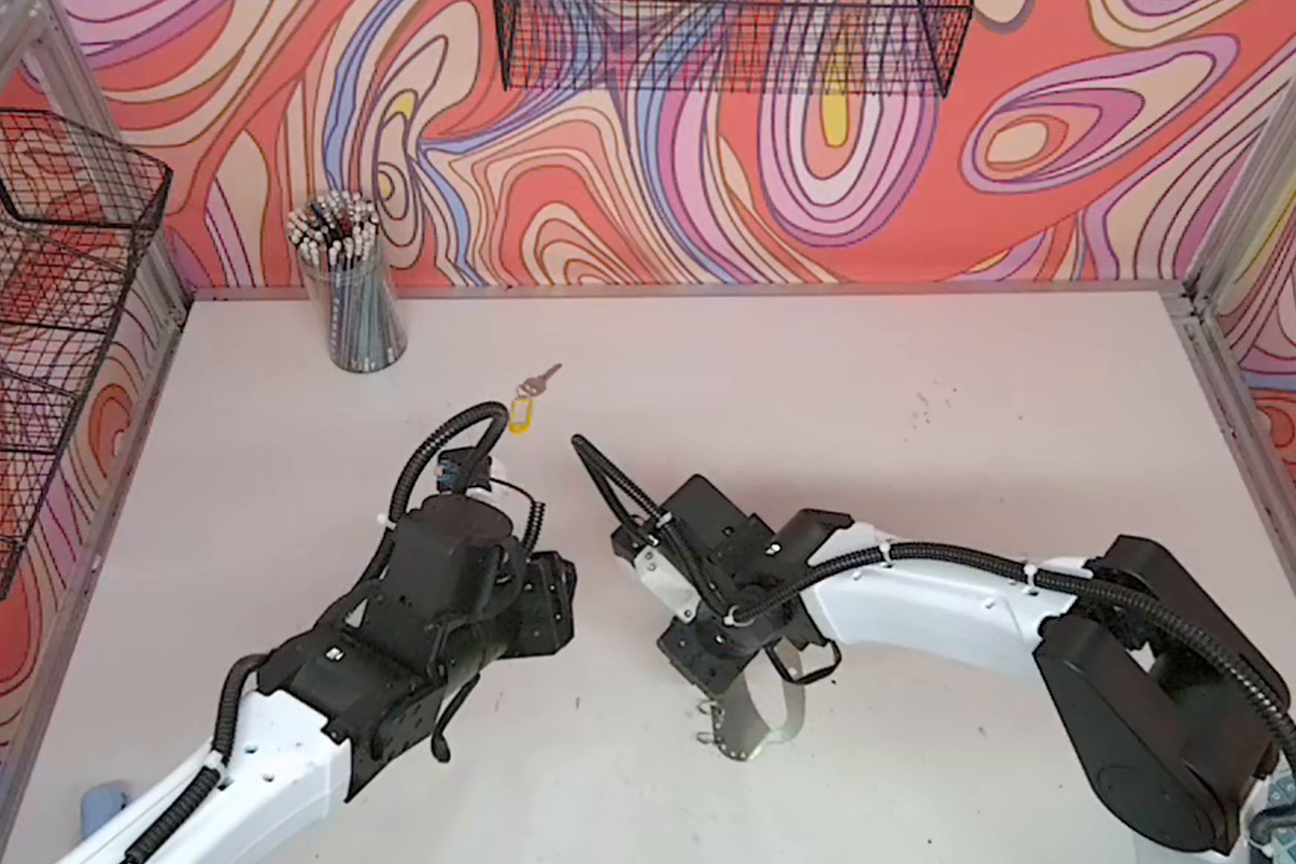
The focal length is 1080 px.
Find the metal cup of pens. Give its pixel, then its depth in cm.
(340, 240), 103.6 cm
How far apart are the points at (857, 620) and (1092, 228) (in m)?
0.772
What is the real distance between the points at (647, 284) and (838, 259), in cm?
22.7
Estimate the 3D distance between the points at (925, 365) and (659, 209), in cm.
34.1
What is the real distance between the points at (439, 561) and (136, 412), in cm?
73.1
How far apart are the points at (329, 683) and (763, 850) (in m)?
0.435
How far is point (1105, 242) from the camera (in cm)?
125.8
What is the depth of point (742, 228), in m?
1.232
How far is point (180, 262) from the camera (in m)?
1.233
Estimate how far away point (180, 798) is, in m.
0.494
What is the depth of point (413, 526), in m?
0.612
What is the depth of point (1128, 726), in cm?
49.7
